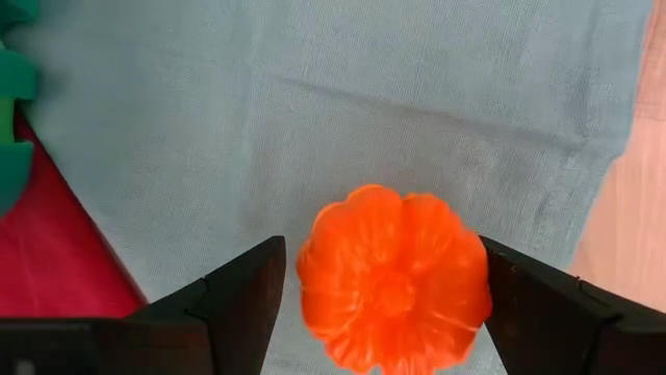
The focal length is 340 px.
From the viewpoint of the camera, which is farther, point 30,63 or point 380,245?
point 30,63

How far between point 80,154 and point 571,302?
0.145 m

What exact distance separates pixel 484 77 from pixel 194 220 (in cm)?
10.5

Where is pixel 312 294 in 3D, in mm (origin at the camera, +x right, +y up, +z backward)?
(-6, -26, -87)

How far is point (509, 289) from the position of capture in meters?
0.082

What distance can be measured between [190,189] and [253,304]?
0.049 metres

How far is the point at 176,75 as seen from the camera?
109mm

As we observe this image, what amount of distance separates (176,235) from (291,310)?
47mm

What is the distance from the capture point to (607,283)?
0.112m

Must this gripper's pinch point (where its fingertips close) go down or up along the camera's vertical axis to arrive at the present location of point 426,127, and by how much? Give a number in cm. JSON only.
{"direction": "up", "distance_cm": 3.9}

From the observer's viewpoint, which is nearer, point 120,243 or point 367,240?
point 367,240

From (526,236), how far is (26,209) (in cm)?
17.1

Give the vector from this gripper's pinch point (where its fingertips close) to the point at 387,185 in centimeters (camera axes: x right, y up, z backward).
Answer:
(0.7, 2.1, 0.0)

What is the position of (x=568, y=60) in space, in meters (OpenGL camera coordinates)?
(0.071, 0.040, -0.102)

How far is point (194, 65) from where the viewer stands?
0.108 meters

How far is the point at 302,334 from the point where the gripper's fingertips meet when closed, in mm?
39

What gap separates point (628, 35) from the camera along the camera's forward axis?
10.0cm

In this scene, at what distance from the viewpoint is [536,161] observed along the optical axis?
106mm

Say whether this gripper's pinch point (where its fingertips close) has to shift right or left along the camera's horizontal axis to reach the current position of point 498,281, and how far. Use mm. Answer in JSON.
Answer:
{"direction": "right", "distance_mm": 31}

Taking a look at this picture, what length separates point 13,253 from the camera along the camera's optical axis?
0.393 ft

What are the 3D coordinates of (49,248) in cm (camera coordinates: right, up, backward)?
(-10.3, -2.0, -11.9)

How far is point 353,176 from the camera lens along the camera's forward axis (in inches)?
4.33

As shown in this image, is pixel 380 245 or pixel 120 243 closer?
pixel 380 245

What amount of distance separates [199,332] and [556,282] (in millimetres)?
73

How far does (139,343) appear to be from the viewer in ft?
0.156
